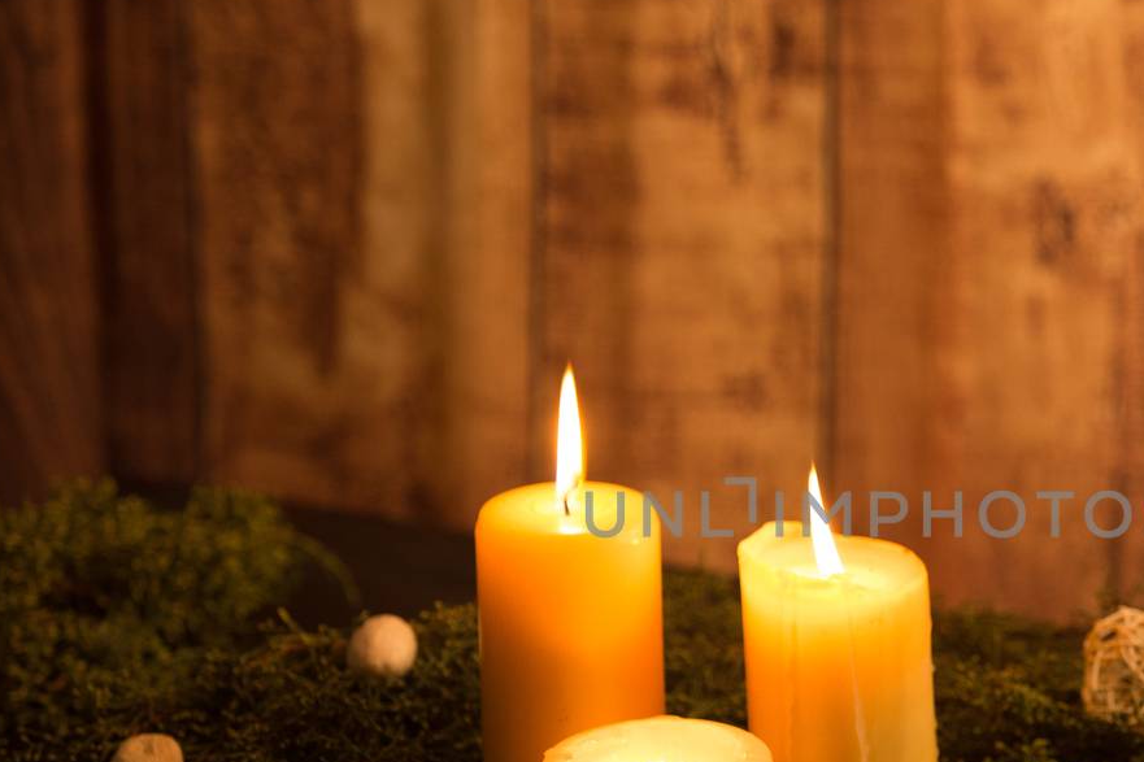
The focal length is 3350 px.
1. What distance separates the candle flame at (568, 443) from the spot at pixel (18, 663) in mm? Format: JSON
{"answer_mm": 291}
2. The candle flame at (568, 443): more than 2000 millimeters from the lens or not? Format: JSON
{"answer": false}
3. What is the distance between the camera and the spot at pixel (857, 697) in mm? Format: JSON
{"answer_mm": 1060}
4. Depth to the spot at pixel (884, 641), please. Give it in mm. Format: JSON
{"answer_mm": 1061}
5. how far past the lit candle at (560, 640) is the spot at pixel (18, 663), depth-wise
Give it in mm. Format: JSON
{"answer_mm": 201}
